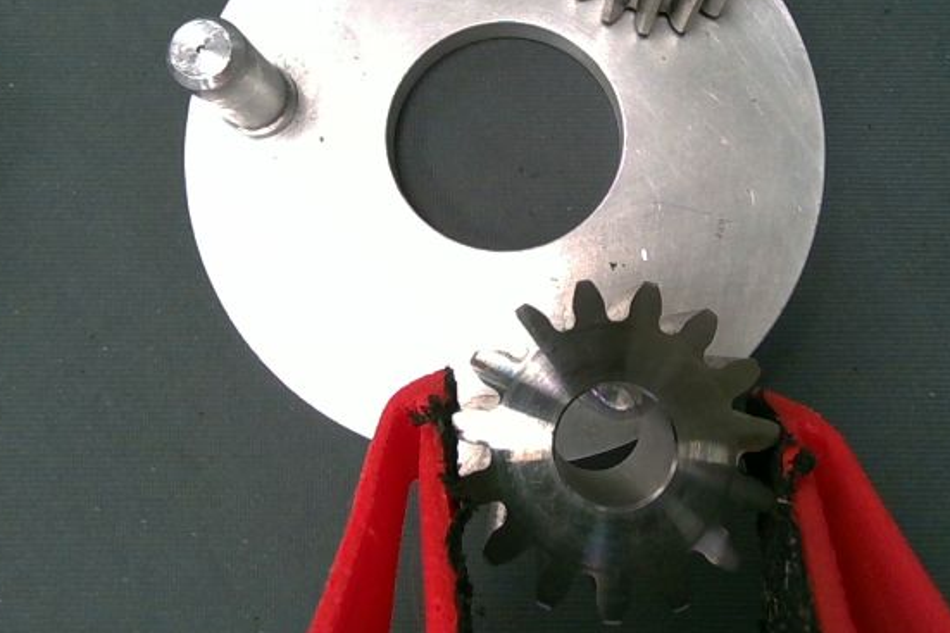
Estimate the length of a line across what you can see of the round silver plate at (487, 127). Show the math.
Actual size ≈ 12.9 cm
Opposite edges: (188, 191), (807, 59)
Size in the image = sqrt((807 - 188)^2 + (191 - 59)^2) = 633 px
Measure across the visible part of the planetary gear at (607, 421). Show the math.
Actual size ≈ 3.6 cm
Opposite edges: (572, 312), (666, 601)
Size in the image = sqrt((666 - 572)^2 + (601 - 312)^2) = 304 px
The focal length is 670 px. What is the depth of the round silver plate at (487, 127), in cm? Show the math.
Depth = focal length * actual size / size in the image = 670 * 12.9 / 633 = 13.7 cm
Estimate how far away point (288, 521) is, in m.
0.13
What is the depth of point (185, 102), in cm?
14.5
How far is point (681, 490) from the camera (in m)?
0.08
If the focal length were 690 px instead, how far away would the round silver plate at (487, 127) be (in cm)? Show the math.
Depth = focal length * actual size / size in the image = 690 * 12.9 / 633 = 14.1 cm
